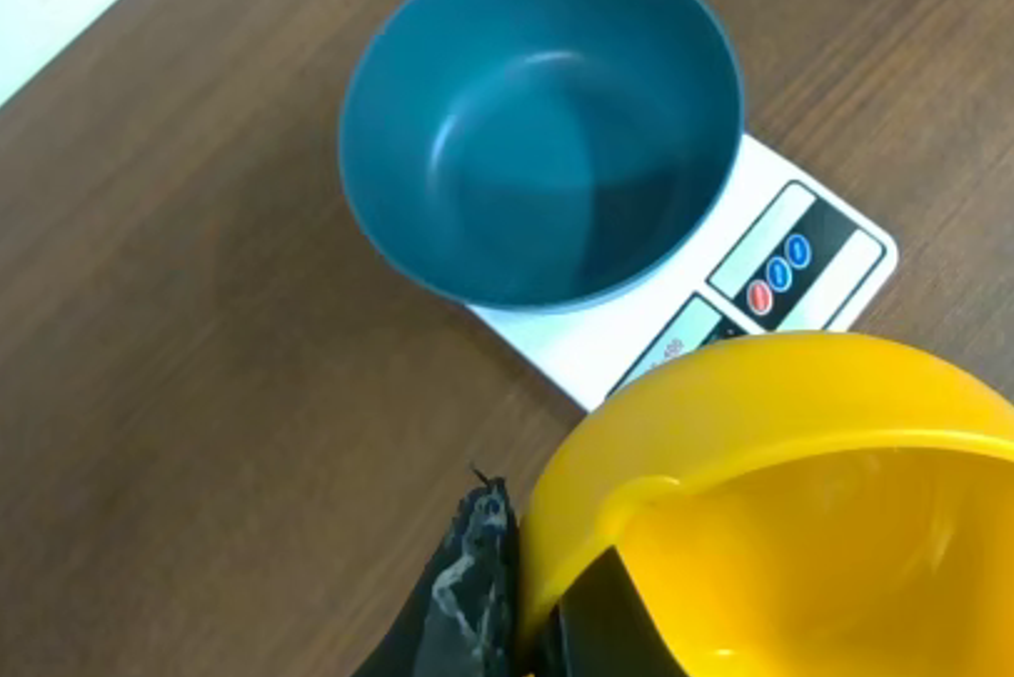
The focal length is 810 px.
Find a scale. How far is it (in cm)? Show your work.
Location: (780, 268)
Edges: (557, 383), (842, 203)
Apparent size = sqrt((842 - 557)**2 + (383 - 203)**2) = 337 px
Real size ~ 15.8 cm
Distance = focal length * real size / apparent size = 810 * 15.8 / 337 = 38.0 cm
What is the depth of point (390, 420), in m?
0.40
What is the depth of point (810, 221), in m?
0.38
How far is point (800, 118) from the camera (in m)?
0.42
